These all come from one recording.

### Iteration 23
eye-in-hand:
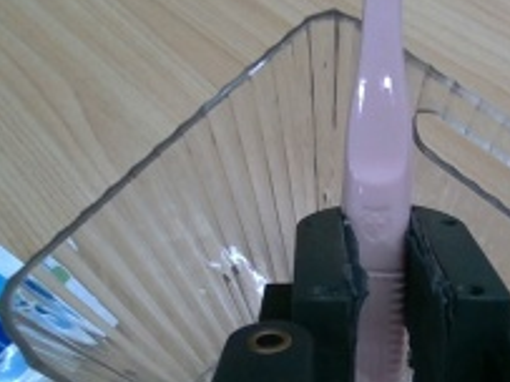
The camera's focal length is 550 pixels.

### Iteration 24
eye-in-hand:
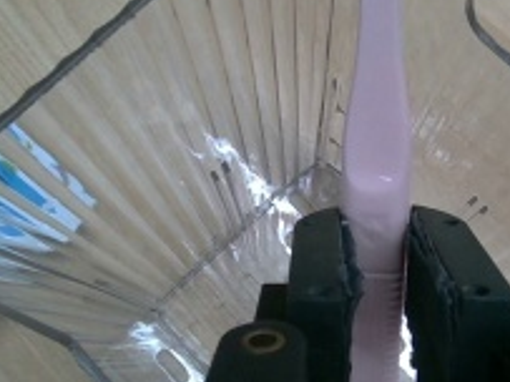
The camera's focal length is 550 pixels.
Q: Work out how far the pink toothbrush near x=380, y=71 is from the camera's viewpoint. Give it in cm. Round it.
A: 9 centimeters
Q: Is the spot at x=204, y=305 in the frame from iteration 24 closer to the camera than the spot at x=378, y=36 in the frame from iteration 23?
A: no
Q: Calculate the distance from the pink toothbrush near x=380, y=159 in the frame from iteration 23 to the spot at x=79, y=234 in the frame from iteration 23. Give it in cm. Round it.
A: 6 centimeters
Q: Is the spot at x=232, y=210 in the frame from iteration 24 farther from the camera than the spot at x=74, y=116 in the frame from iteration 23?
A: no
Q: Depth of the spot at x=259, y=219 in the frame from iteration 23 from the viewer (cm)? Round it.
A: 15 centimeters
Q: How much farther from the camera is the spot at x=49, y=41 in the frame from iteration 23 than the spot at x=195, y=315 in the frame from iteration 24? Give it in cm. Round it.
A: 12 centimeters
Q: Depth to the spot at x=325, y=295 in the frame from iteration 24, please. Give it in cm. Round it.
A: 7 centimeters
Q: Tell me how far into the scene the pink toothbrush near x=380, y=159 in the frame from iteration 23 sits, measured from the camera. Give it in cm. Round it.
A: 9 centimeters
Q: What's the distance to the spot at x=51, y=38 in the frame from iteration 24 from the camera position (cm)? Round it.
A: 21 centimeters
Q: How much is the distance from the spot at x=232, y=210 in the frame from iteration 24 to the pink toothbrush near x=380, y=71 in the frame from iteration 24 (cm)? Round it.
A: 9 centimeters
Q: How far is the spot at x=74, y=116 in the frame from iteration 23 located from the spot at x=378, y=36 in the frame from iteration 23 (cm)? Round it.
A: 20 centimeters
